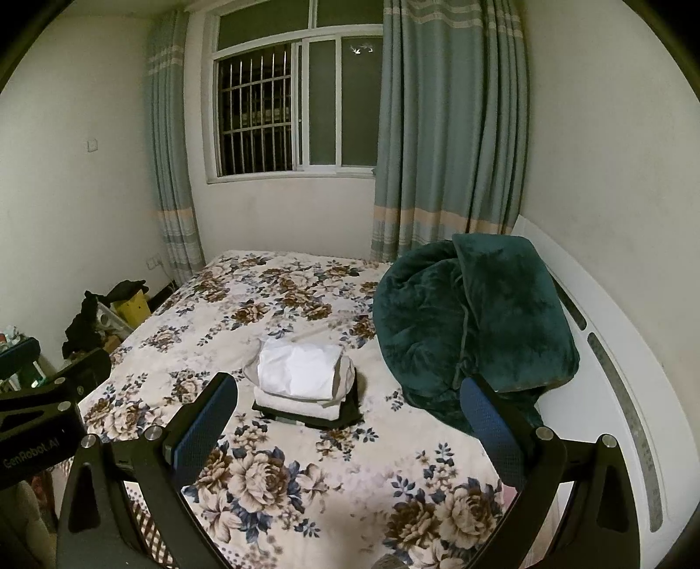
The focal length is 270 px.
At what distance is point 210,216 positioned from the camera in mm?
1914

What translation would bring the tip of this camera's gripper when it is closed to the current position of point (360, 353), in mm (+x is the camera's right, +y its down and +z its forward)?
(40, 186, 847)

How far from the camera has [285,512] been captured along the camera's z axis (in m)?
0.49

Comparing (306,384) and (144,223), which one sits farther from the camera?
(144,223)

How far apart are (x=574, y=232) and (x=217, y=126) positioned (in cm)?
240.7

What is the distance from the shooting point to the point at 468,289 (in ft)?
2.93

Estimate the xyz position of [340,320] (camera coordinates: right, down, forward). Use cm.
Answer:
(-4.0, 11.3, 112.9)

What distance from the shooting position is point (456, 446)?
65.5 cm

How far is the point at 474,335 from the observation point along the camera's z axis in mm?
812

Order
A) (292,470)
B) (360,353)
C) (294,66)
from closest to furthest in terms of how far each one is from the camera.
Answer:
(292,470), (360,353), (294,66)

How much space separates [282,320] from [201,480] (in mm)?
731

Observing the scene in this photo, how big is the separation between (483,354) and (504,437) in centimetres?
79.3

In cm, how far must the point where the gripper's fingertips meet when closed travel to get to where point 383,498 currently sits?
64.1

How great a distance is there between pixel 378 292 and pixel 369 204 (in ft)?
2.67

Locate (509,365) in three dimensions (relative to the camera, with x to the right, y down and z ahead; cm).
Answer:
(49.6, 22.3, 70.6)

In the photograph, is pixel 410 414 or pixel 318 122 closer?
pixel 410 414

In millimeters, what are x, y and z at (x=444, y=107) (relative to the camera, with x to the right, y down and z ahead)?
(523, -1023, 1149)

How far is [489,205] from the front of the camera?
54.22 inches

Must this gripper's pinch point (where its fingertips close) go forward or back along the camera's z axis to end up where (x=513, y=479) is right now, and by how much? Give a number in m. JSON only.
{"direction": "back", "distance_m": 0.064}

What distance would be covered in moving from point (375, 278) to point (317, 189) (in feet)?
2.41

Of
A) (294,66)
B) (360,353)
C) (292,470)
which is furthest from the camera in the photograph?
(294,66)

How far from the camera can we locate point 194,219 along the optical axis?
1.90m

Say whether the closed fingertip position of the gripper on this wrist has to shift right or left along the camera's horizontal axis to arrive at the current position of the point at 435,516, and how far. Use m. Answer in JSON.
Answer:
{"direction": "right", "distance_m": 0.218}

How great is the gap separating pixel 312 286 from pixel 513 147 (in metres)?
1.39

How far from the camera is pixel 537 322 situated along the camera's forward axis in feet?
2.30

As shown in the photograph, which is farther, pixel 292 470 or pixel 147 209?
pixel 147 209

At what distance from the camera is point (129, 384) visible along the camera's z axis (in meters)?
0.73
